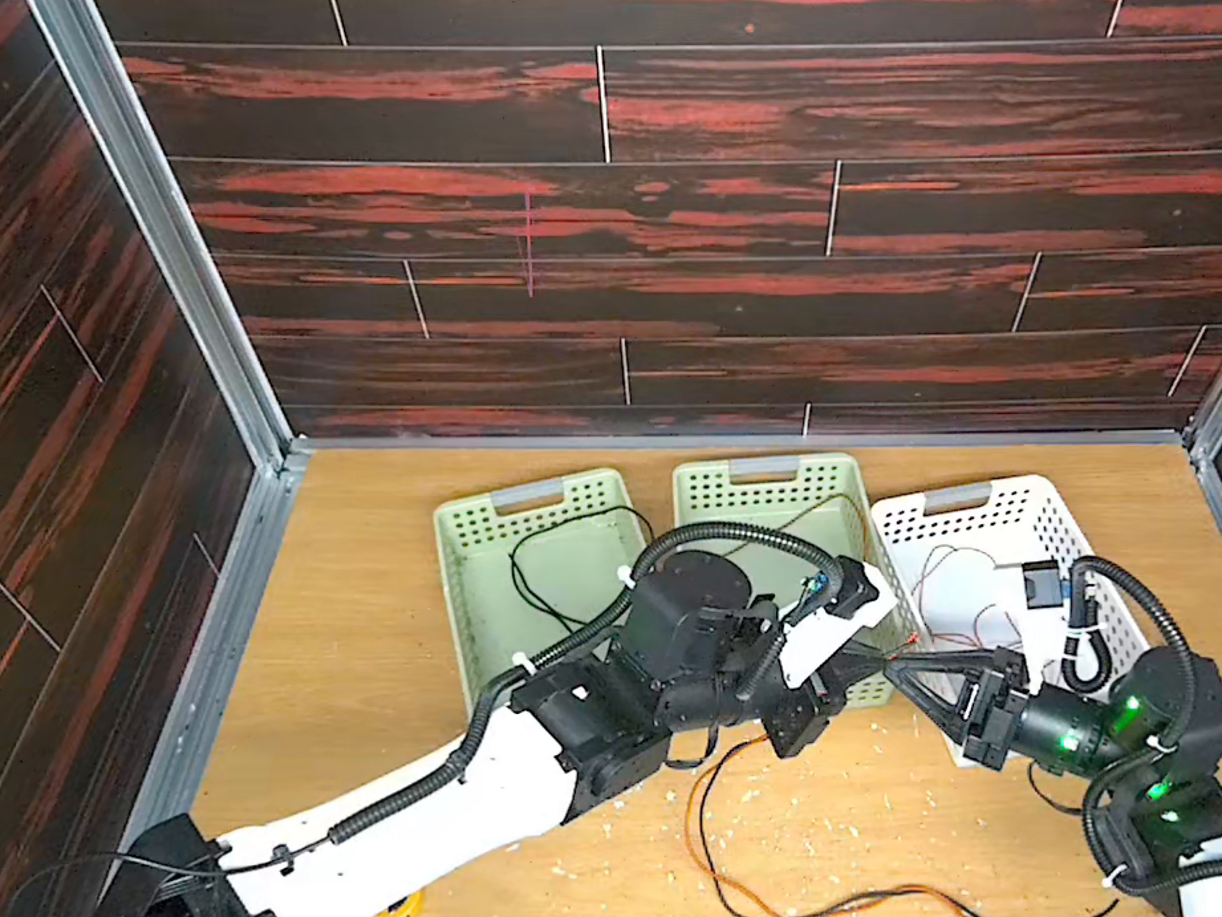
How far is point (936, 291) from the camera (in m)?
1.06
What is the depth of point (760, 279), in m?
1.05
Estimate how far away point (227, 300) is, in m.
1.09
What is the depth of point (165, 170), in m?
0.97
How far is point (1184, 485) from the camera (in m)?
1.18
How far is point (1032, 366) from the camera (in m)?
1.17
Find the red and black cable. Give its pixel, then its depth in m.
(836, 494), 1.118 m
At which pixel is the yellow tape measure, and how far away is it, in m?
(401, 911), 0.849 m
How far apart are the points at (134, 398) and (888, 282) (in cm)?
78.4
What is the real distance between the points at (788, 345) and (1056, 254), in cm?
30.2
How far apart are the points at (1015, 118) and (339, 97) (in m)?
0.63
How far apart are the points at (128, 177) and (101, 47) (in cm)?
12.0
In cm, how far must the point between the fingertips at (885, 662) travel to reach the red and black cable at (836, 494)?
39.9
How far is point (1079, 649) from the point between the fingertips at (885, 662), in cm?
13.9
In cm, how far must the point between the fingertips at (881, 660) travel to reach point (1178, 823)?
22.1
